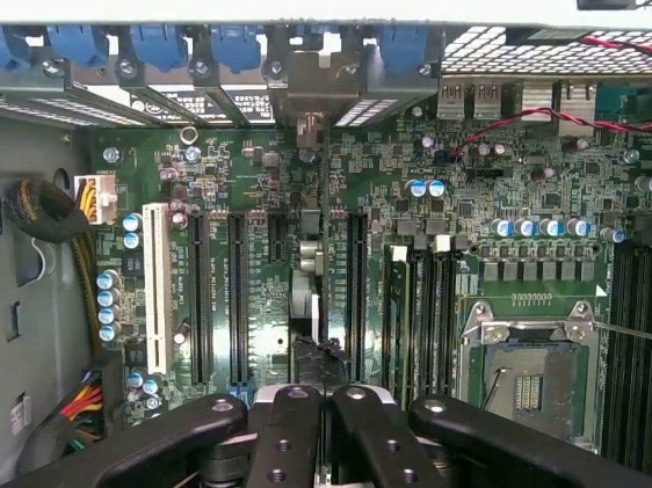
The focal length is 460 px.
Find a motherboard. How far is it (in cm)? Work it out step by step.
Position in the image: (451, 256)
Edges: (97, 249), (613, 279)
Span in pixels = sqrt((613 - 97)^2 + (279 - 249)^2) = 517 px
Real span ≈ 27.5 cm
Distance from the camera = focal length * real span / span in pixels = 460 * 27.5 / 517 = 24.5 cm
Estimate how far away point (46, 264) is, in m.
0.19
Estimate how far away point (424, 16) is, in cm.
8.4
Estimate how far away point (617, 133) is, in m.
0.24
